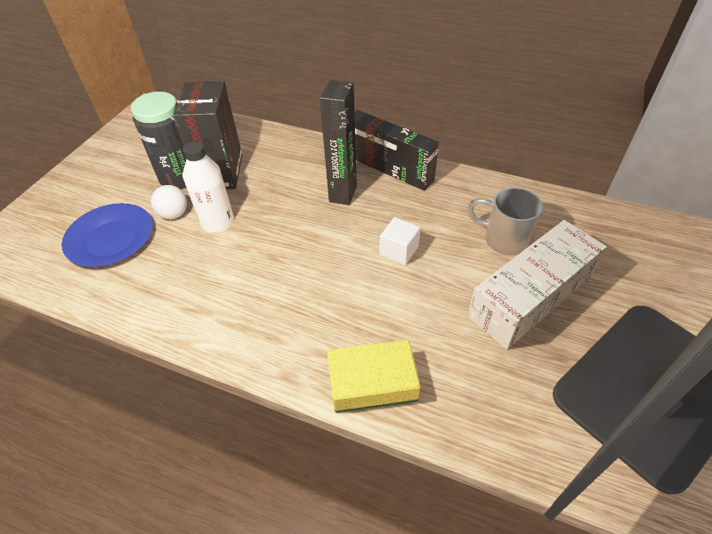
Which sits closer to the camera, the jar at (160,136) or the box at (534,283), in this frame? the box
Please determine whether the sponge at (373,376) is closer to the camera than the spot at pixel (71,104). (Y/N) Y
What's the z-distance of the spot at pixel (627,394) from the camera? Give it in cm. 62.7 centimetres
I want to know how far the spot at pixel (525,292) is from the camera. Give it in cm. 66.0 centimetres
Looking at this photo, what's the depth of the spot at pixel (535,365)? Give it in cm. 66.8 centimetres
